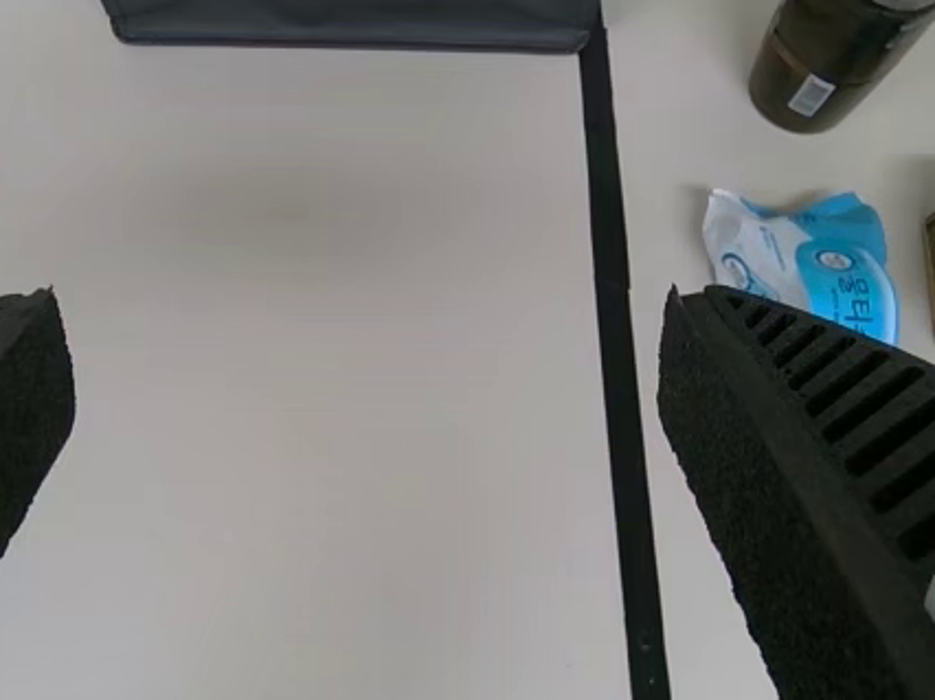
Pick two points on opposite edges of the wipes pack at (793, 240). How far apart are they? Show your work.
True span ~ 9.4 cm
Endpoints: (708, 210), (887, 274)
Span in the image = sqrt((887 - 708)**2 + (274 - 210)**2) = 190 px
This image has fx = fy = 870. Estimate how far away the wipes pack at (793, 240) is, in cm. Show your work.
Depth = focal length * true span / span in the image = 870 * 9.4 / 190 = 43.0 cm
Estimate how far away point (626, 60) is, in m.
0.534
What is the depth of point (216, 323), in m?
0.459
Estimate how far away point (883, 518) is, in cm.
7.3
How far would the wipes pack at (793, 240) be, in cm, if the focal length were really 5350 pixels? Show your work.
Depth = focal length * true span / span in the image = 5350 * 9.4 / 190 = 264.7 cm
